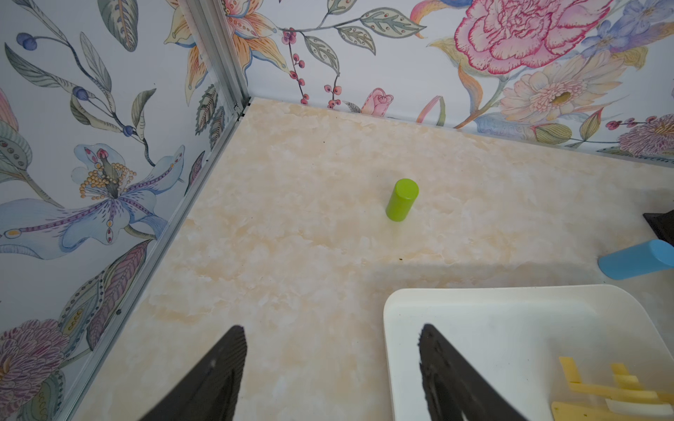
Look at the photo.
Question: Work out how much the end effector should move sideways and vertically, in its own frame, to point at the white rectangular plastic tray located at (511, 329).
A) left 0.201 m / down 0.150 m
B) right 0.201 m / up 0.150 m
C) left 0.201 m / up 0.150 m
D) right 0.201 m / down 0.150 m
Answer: D

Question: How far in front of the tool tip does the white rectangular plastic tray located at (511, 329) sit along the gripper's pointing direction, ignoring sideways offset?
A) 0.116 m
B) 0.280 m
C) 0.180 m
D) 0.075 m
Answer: A

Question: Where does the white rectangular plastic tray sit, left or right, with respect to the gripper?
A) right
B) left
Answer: A

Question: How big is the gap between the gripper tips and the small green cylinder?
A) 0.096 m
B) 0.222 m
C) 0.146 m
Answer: B

